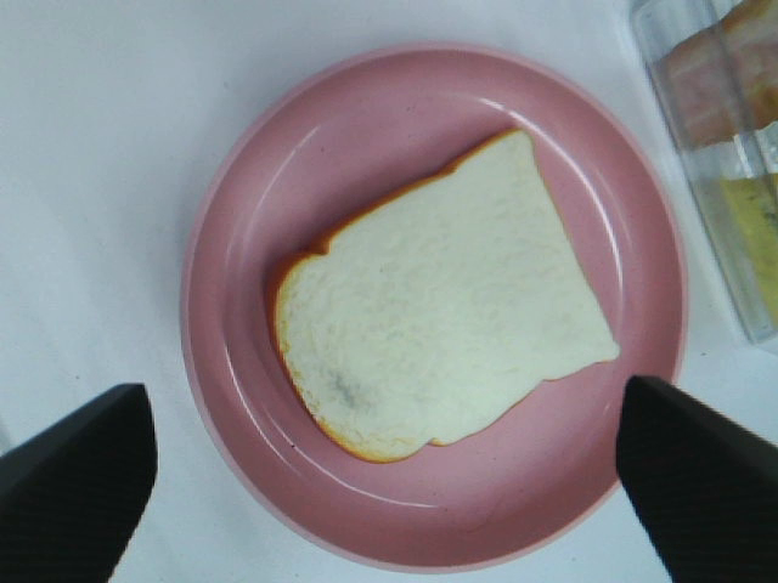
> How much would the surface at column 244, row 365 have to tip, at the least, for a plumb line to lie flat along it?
About 59°.
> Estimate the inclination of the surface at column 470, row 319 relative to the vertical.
About 88°.
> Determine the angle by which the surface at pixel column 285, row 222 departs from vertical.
About 85°.
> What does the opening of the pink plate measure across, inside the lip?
About 202 mm.
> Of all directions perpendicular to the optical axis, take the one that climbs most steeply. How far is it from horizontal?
About 12°.
